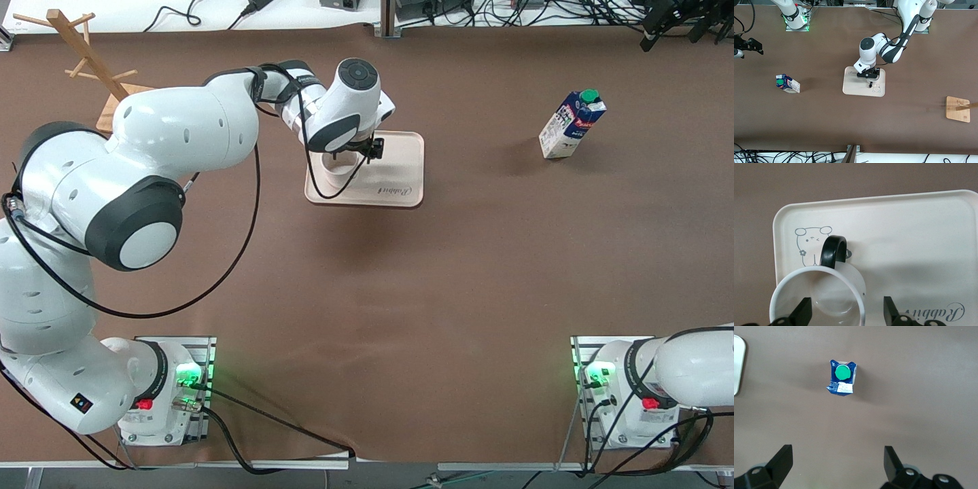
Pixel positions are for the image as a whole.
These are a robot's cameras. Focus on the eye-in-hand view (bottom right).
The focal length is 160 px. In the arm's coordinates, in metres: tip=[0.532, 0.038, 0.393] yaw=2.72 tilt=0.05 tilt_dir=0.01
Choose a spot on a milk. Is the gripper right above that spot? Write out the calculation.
Milk: pixel (841, 376)
Going straight down, the gripper lands at: (851, 394)
Error right in the picture ≈ -0.015 m
Error up in the picture ≈ 0.069 m
Picture right, in the arm's axes = (cos(yaw), sin(yaw)) = (cos(2.72), sin(2.72)) = (-0.912, 0.409)
Picture up, in the arm's axes = (-sin(yaw), cos(yaw)) = (-0.409, -0.912)
Move = error right × picture right + error up × picture up = -0.015 × (-0.912, 0.409) + 0.069 × (-0.409, -0.912) = (-0.015, -0.069) m
Target = tip + move = (0.532, 0.038) + (-0.015, -0.069) = (0.517, -0.031) m
Distance to move = √((-0.015)² + (-0.069)²) = 0.071 m
Lined up (within 0.02 m)? 0.071 ≥ 0.02, so no
